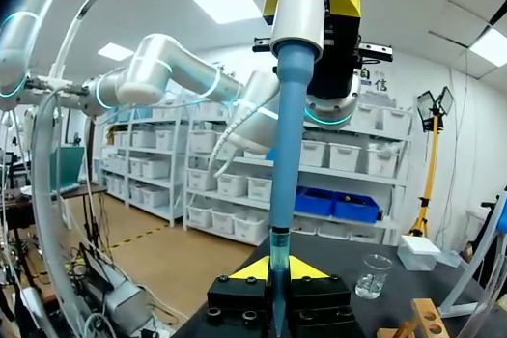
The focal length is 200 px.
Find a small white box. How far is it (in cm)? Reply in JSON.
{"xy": [344, 154], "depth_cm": 175.9}
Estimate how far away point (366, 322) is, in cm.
27.9
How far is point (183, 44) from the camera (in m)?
2.423
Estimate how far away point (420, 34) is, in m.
1.409
